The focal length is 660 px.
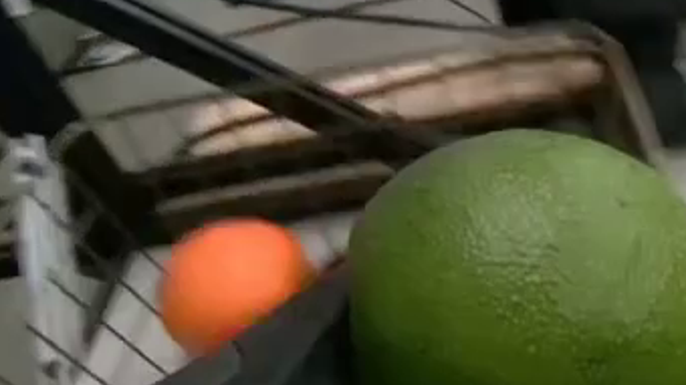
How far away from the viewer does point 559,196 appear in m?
0.078

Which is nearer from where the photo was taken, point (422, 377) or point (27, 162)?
point (422, 377)

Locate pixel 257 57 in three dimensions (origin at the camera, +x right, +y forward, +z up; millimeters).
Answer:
(-44, 360, 72)

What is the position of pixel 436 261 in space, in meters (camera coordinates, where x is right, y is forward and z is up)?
(0.012, 0.080, -0.008)

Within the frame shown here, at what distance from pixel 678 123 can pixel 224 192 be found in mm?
299

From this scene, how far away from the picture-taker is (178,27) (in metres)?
0.357

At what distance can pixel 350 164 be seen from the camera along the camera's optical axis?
1.426 ft

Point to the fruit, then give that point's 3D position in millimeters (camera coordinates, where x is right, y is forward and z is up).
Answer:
(392, 343), at (6, 82, -19)

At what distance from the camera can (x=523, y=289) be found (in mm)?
75

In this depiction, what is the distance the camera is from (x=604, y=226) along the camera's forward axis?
0.249ft

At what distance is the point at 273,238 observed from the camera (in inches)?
13.51

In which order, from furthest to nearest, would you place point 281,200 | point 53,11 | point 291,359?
point 281,200 → point 53,11 → point 291,359

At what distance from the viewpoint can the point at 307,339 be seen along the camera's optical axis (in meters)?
0.077

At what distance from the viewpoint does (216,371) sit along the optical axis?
7.1 centimetres

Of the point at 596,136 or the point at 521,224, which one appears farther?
the point at 596,136

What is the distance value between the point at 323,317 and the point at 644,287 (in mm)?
39

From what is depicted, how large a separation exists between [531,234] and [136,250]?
1.339 feet
